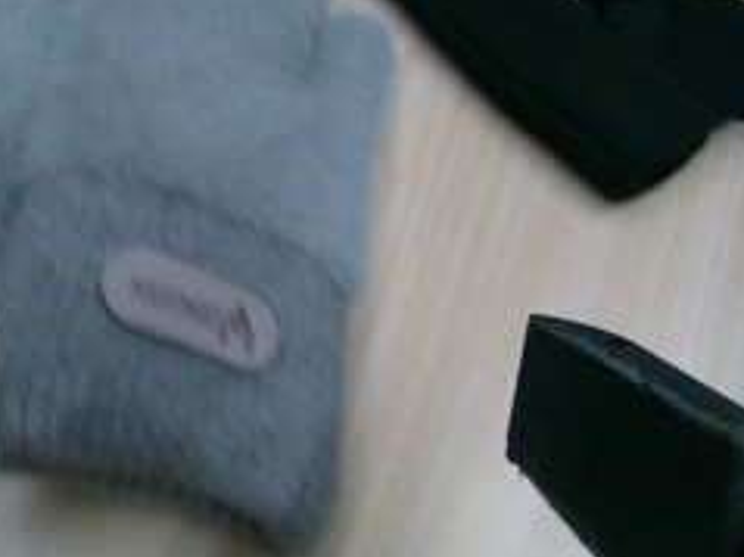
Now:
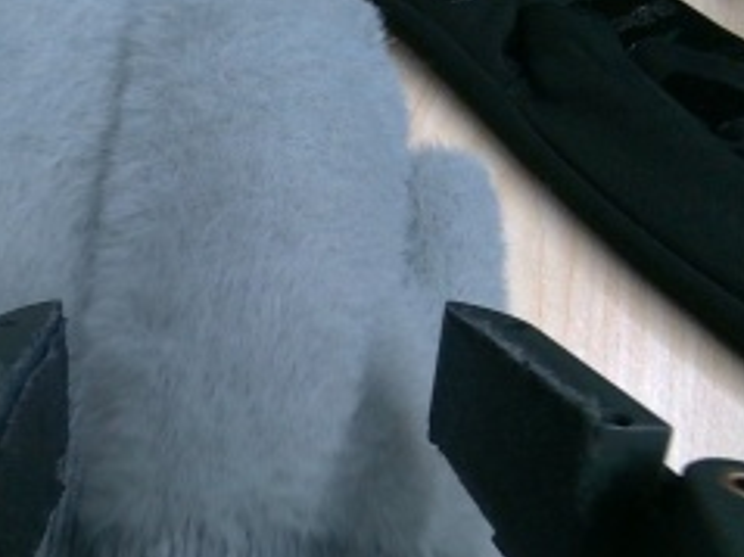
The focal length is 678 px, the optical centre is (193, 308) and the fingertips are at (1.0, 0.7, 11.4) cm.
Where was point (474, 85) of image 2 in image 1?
out of view
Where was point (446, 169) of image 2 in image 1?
[349, 23]
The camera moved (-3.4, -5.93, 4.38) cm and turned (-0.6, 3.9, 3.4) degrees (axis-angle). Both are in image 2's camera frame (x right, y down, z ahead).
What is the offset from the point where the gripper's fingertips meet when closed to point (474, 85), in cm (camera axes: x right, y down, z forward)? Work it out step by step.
Match in image 1: out of view, so can't triangulate
Estimated depth ≈ 19.9 cm
Right of the camera = (x - centre x) * depth / focal length = (474 - 193) * 19.9 / 678 = 8.2 cm
Down from the camera = (y - centre y) * depth / focal length = (85 - 308) * 19.9 / 678 = -6.5 cm
Offset = (right, down, depth) - fingertips = (8.2, -6.5, 19.9) - (1.0, 0.7, 11.4) = (7.2, -7.2, 8.5) cm
If I closed now, would that point be between the fingertips? no
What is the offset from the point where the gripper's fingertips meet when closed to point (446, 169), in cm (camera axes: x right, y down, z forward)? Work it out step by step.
Match in image 1: (349, 23)
Lens distortion: small
With the camera's turn undone = (349, 23) rotated by (0.6, -3.9, -3.4) degrees = (285, 11)
Disparity in x = 285 - 446 = -161 px
Pixels from centre = 285 - 193 = 92 px
Depth = (focal length * move right - pixels from centre * move ahead) / disparity = (678 * (-3.4) - 92 * 4.38) / (-161) = (-2305.2 - 402.96) / (-161) = -2708.16 / (-161) = 16.8 cm
Right of the camera = (x - centre x) * depth / focal length = (446 - 193) * 16.8 / 678 = 6.3 cm
Down from the camera = (y - centre y) * depth / focal length = (169 - 308) * 16.8 / 678 = -3.4 cm
Offset = (right, down, depth) - fingertips = (6.3, -3.4, 16.8) - (1.0, 0.7, 11.4) = (5.3, -4.1, 5.4) cm
If I closed now, would that point be between the fingertips? no
